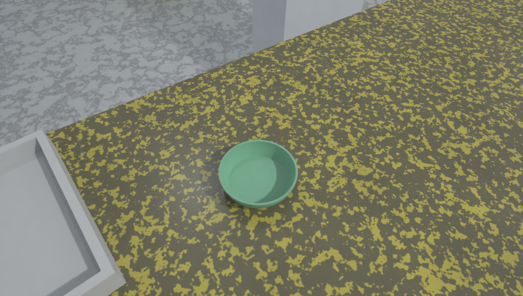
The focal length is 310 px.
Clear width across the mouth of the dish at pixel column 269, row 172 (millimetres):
60
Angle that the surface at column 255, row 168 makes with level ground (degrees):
0
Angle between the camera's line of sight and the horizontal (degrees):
51
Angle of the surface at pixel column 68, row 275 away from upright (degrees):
90
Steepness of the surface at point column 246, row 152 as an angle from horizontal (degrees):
67
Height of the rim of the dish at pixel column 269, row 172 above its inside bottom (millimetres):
15
